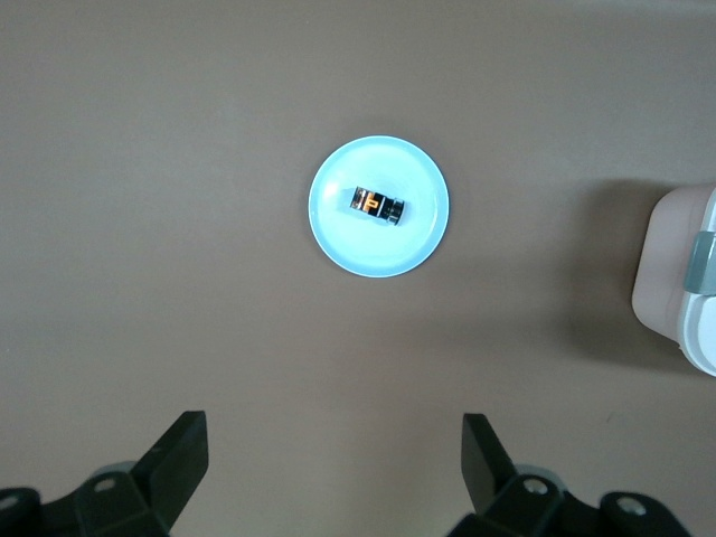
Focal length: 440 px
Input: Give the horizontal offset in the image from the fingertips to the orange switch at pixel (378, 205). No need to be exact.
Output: 3 centimeters right.
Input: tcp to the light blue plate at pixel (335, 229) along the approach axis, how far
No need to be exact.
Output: 44 centimeters.
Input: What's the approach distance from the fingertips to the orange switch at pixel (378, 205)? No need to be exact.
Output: 40 centimeters.
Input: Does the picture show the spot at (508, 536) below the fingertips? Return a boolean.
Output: True.
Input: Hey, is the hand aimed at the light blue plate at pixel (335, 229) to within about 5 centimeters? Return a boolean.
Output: False
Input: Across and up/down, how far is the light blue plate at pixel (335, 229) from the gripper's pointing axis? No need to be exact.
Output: 3 centimeters left, 8 centimeters up.
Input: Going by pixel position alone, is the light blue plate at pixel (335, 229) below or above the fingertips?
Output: Above.
